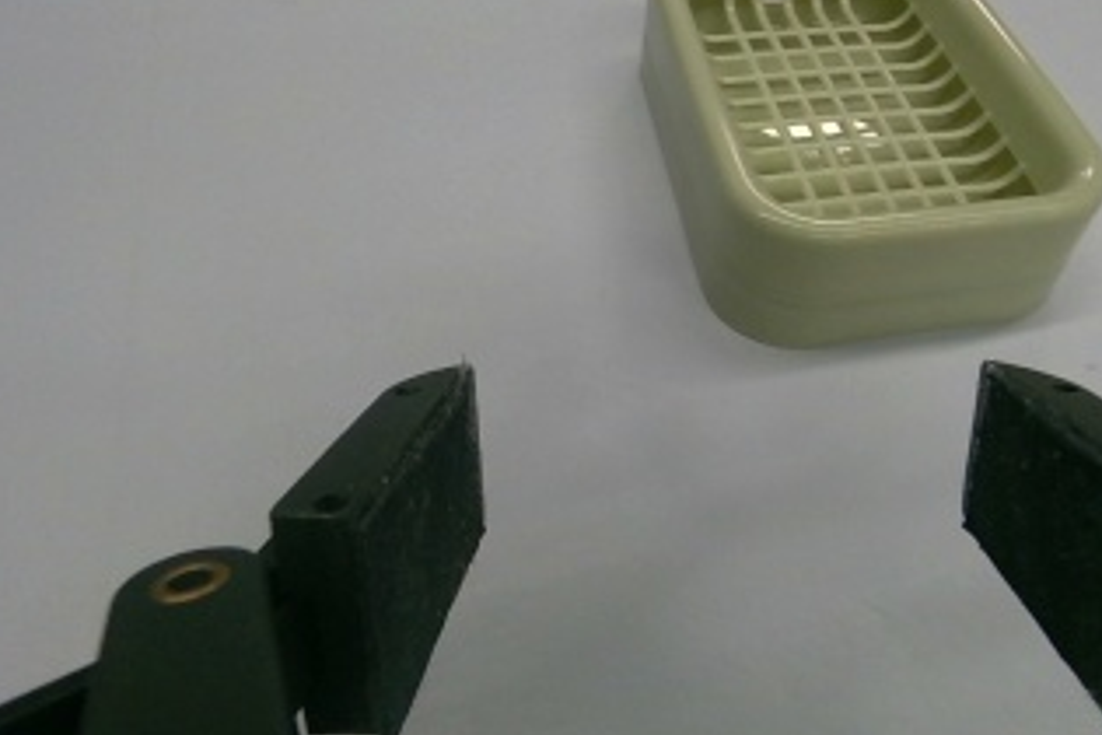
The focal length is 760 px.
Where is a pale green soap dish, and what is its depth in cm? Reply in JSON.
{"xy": [890, 176], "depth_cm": 18.1}
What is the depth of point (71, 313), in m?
0.17
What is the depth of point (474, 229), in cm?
18.8
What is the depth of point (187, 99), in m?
0.21
